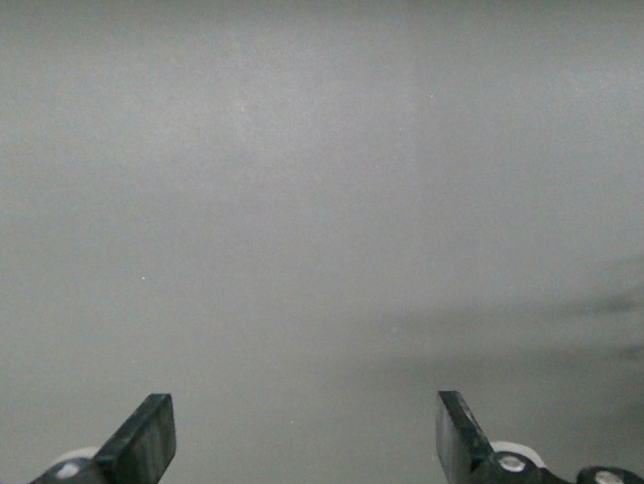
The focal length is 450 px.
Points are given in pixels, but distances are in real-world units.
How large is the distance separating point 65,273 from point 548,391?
0.64 m

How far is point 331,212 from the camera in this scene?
1.835 feet

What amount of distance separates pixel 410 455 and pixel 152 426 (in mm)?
534

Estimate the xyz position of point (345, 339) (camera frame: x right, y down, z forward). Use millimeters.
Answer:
(31, 125, 575)

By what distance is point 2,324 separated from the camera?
598 mm

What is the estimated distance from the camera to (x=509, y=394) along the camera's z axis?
1.874 ft

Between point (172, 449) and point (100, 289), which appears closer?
point (172, 449)

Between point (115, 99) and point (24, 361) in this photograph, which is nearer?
point (115, 99)

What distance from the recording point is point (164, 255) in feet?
1.89

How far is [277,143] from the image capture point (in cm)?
55.4

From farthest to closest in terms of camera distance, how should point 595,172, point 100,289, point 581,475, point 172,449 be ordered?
point 100,289
point 595,172
point 172,449
point 581,475

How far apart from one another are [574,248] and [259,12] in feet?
1.57

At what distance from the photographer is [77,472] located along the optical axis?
0.10 meters

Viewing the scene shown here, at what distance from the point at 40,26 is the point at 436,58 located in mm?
479

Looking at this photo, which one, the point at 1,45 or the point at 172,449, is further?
the point at 1,45

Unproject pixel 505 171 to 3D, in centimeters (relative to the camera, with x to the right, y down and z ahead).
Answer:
(22.3, -8.6, 54.3)

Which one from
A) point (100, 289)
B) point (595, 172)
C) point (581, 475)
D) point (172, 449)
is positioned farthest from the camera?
point (100, 289)

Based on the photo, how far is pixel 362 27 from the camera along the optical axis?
0.54 metres

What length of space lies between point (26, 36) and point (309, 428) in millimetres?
603

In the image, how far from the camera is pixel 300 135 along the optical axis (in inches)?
21.73

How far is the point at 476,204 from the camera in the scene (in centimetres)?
54.9

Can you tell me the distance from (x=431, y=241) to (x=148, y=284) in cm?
36.4

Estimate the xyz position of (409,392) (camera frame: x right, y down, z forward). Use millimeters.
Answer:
(114, 196, 578)
